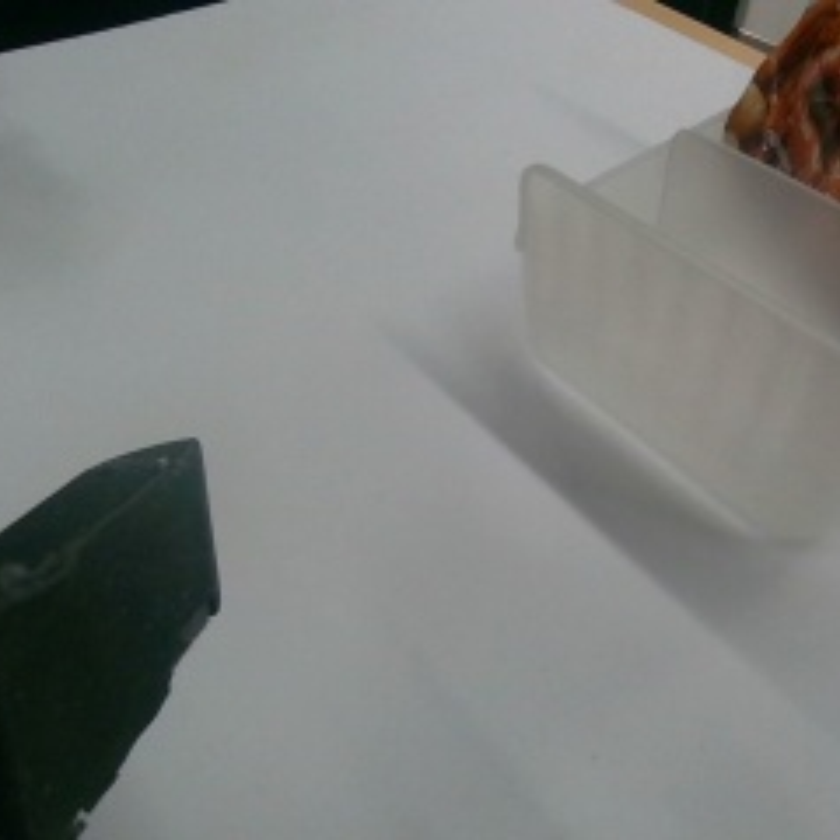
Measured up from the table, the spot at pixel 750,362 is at 7.0cm.
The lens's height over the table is 20.8cm.
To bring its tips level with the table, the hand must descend 11.7cm.
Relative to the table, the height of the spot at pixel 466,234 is 0.0cm.
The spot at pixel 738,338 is 7.5cm above the table.
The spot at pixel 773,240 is 4.2cm above the table.
